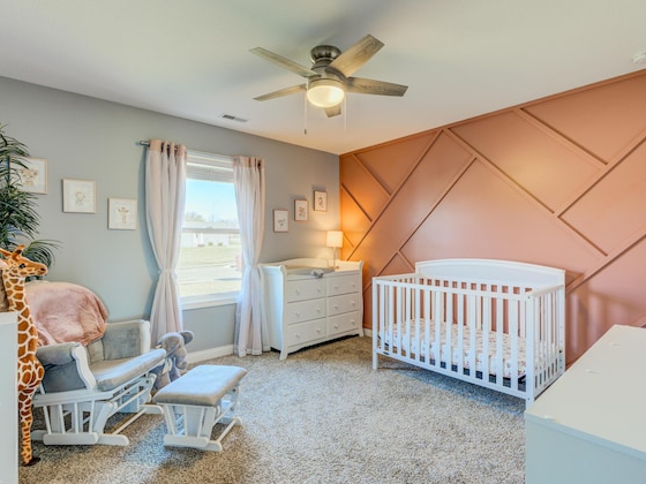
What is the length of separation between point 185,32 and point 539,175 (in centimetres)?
293

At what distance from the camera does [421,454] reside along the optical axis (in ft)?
6.32

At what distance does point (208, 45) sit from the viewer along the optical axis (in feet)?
6.85

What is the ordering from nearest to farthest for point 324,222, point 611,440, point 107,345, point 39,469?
1. point 611,440
2. point 39,469
3. point 107,345
4. point 324,222

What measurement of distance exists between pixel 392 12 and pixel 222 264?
289cm

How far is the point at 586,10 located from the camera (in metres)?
1.75

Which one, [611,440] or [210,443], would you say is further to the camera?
[210,443]

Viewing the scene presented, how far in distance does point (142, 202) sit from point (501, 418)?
11.3ft

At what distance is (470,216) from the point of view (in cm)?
339

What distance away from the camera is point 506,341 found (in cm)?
276

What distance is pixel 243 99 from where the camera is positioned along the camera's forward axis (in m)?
2.91

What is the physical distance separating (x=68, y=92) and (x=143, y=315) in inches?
78.3

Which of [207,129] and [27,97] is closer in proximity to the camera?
[27,97]

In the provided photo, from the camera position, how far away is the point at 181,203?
3258mm

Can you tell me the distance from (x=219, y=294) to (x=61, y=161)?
1.84 meters

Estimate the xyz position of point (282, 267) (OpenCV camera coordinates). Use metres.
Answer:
(-0.43, 0.27, 3.51)

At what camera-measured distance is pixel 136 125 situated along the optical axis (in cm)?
310

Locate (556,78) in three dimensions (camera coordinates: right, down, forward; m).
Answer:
(1.76, -1.23, 2.50)

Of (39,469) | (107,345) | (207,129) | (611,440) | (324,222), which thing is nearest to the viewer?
(611,440)

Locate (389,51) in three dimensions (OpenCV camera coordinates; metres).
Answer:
(0.43, -1.23, 2.15)

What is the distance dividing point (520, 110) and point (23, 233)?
4.21m

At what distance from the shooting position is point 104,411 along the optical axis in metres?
2.04

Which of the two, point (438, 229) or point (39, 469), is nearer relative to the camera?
point (39, 469)
